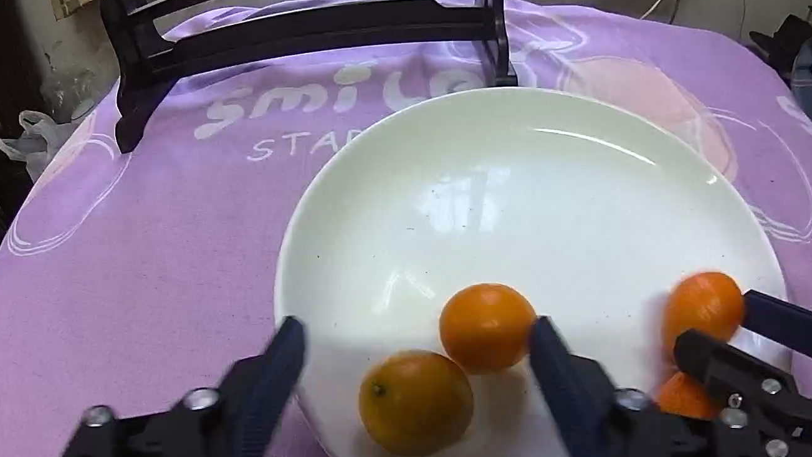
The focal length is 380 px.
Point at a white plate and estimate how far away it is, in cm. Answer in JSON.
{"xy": [558, 197], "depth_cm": 21.2}
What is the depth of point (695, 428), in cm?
6.2
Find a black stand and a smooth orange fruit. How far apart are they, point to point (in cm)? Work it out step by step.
Black stand: at (152, 62), depth ≈ 29.4 cm
Smooth orange fruit: at (485, 321), depth ≈ 13.1 cm
Difference in the image plane ≈ 35.1 cm
Depth difference = 29.4 - 13.1 = 16.3 cm
Straight-line distance = √(difference in the image plane² + depth difference²) = √(35.1² + 16.3²) = 38.7 cm
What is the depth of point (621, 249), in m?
0.186
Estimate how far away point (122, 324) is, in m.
0.168
